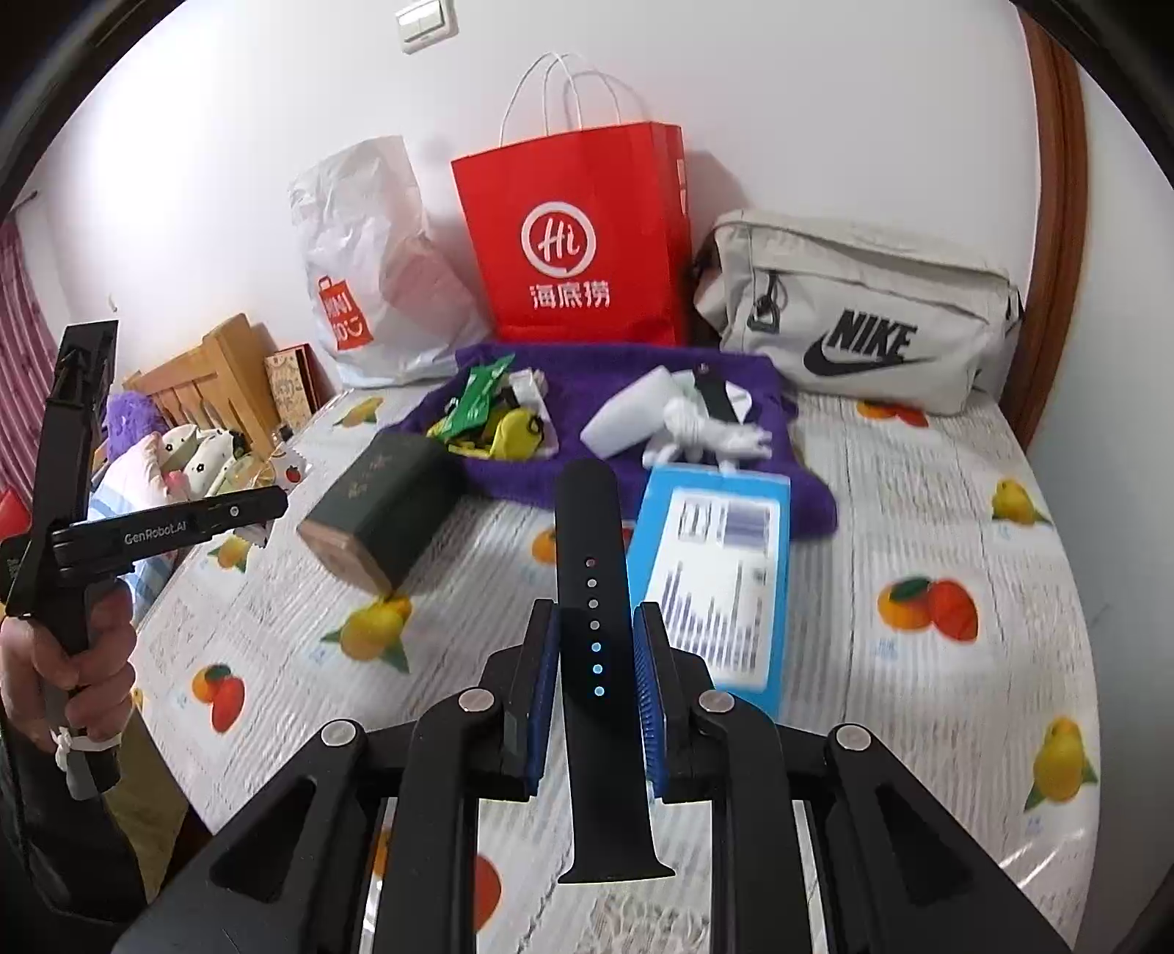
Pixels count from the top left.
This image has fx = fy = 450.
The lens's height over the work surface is 0.246 meters.
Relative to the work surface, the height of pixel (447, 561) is 0.000 meters.
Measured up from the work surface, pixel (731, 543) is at 0.059 meters.
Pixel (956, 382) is 0.044 meters above the work surface.
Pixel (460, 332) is 0.059 meters above the work surface.
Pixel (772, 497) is 0.060 meters above the work surface.
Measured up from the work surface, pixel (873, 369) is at 0.045 meters.
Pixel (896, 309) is 0.107 meters above the work surface.
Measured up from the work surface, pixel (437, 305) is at 0.104 meters.
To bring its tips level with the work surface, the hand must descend 0.131 meters.
